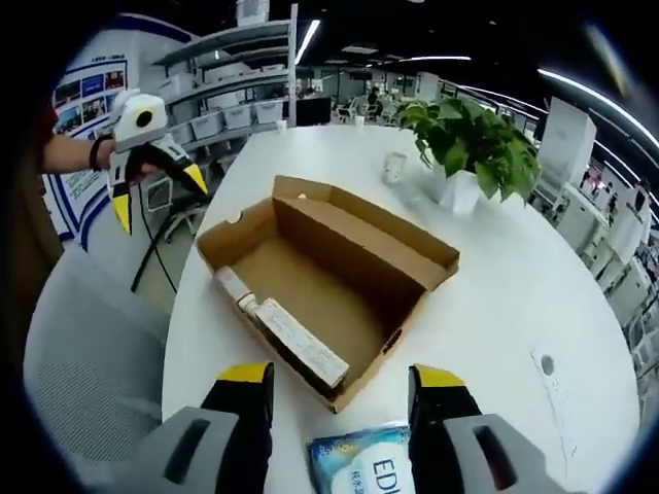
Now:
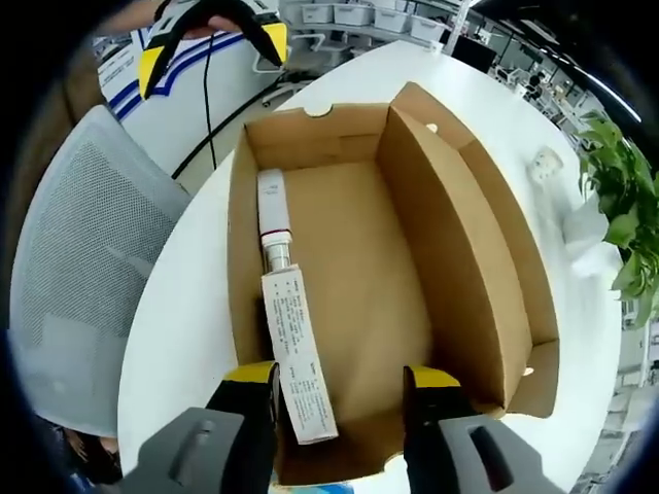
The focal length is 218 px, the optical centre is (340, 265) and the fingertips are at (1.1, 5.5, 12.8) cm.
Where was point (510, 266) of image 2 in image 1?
[397, 242]
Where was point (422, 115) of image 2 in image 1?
[293, 193]
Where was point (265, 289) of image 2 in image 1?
[260, 316]
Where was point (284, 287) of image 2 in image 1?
[270, 309]
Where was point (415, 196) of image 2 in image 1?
[313, 239]
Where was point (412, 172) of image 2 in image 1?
[304, 227]
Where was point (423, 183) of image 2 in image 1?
[314, 231]
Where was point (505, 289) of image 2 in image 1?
[403, 256]
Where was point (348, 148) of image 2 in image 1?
[261, 234]
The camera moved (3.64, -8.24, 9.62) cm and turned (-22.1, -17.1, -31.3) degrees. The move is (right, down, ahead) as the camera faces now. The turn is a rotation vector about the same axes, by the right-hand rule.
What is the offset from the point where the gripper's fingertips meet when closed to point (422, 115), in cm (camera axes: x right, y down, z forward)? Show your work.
In image 1: (293, 193)
Lens distortion: too large to triangulate
Estimated depth ≈ 19.5 cm
Right of the camera ≈ 9.4 cm
Down from the camera ≈ -17.4 cm
From the fingertips = (right, down, depth) - fingertips = (9.4, -17.4, 19.5) - (1.1, 5.5, 12.8) = (8.3, -22.9, 6.7) cm
If I closed now, would that point be between the fingertips? no
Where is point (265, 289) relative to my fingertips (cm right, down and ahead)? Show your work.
In image 1: (260, 316)
Lens distortion: small
With the camera's turn undone = (260, 316) rotated by (22.1, 17.1, 31.3) degrees = (334, 204)
Parallax in y = 204 - 289 = -85 px
Pixels from centre = 204 - 265 = -61 px
Depth = (focal length * move down - pixels from centre * move ahead) / parallax = (218 * (-8.24) - (-61) * 9.62) / (-85) = (-1796.32 - (-586.82)) / (-85) = -1209.5 / (-85) = 14.2 cm
Right of the camera ≈ -5.2 cm
Down from the camera ≈ 1.6 cm
From the fingertips = (right, down, depth) - fingertips = (-5.2, 1.6, 14.2) - (1.1, 5.5, 12.8) = (-6.3, -3.9, 1.4) cm
If I closed now, would that point be between the fingertips? no
